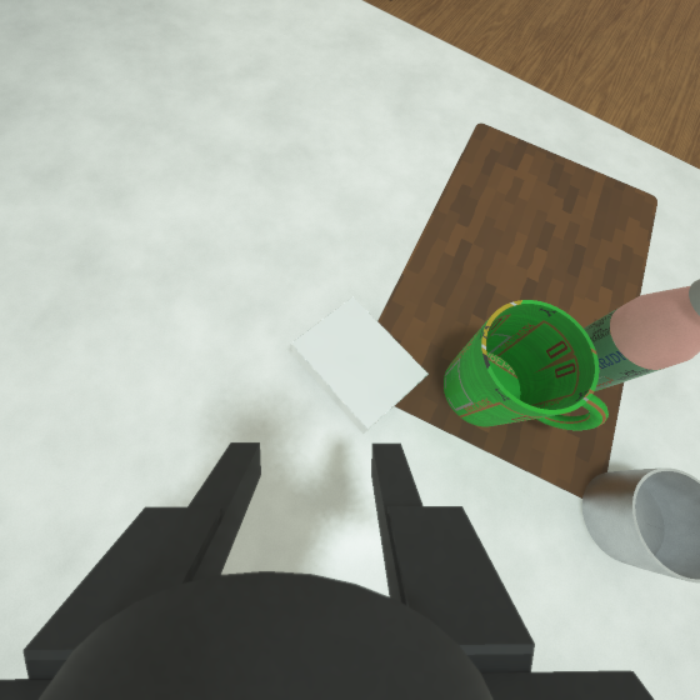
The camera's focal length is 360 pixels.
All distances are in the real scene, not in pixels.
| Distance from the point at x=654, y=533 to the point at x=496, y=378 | 19.3 cm |
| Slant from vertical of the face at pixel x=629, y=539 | 0° |
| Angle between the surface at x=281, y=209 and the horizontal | 0° |
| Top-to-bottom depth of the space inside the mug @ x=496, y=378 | 7.6 cm |
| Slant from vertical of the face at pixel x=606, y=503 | 1° |
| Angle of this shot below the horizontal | 69° |
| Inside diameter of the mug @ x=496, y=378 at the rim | 6.8 cm |
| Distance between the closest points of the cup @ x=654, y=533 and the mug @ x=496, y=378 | 4.2 cm |
